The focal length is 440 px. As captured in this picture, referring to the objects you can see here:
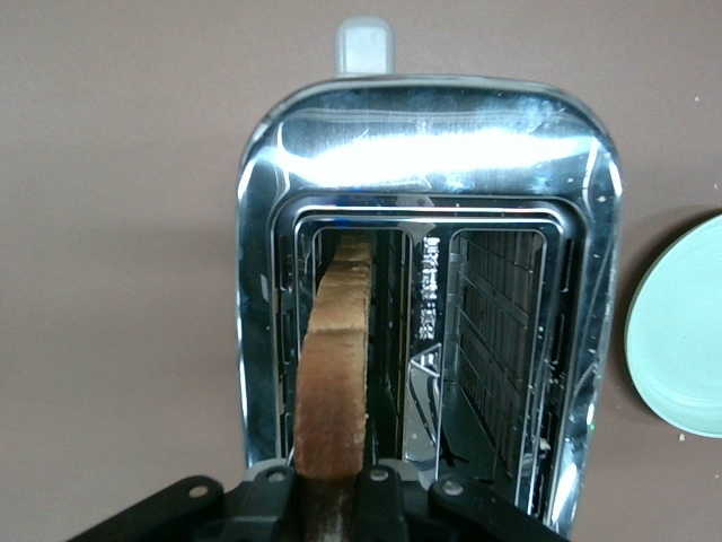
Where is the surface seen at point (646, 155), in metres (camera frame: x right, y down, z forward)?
(0.220, -0.094, 0.338)

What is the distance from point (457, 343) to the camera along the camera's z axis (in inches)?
10.92

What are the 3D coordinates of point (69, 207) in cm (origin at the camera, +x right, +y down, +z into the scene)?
(-22.8, -5.3, 33.4)

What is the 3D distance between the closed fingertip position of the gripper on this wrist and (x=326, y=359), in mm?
52

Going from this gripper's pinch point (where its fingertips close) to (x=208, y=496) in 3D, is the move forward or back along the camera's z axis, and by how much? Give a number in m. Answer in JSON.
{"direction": "back", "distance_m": 0.057}

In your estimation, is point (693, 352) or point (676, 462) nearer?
point (693, 352)

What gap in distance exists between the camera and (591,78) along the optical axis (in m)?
0.324

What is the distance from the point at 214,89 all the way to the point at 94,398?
275mm

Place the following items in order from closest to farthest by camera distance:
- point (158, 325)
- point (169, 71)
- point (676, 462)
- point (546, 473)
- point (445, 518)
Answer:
point (445, 518), point (546, 473), point (169, 71), point (158, 325), point (676, 462)

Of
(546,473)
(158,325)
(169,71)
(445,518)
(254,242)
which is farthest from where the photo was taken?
(158,325)

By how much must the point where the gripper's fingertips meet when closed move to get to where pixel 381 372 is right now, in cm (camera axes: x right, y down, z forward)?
(1.8, -2.0, 2.6)

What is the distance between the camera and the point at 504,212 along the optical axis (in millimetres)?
160

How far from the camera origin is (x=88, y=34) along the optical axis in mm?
307

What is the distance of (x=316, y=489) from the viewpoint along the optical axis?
0.119 m

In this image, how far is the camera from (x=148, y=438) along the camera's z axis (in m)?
0.382

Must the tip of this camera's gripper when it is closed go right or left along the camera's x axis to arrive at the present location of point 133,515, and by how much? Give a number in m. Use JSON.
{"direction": "left", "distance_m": 0.043}

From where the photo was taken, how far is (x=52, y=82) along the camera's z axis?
314 millimetres

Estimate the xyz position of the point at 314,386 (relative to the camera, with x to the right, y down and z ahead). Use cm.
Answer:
(-1.4, 3.1, 12.1)

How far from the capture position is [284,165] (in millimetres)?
154

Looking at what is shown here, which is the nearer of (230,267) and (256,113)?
(256,113)

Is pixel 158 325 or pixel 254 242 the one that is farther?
pixel 158 325

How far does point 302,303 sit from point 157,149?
23.3 cm

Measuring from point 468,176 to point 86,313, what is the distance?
337 mm

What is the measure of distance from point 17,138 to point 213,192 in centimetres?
14.7

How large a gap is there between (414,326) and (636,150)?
27.9cm

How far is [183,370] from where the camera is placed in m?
0.368

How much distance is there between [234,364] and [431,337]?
0.243 meters
